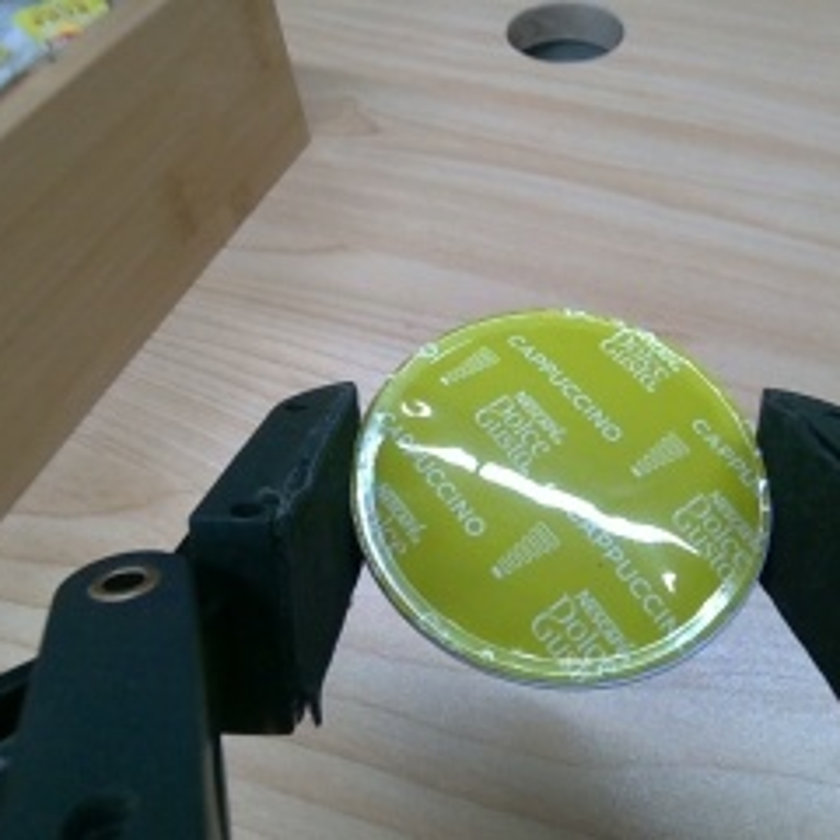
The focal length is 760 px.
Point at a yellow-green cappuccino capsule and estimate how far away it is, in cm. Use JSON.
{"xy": [561, 498], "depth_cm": 8.1}
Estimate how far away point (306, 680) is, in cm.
7.2
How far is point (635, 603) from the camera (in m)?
0.08
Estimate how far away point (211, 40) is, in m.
0.22
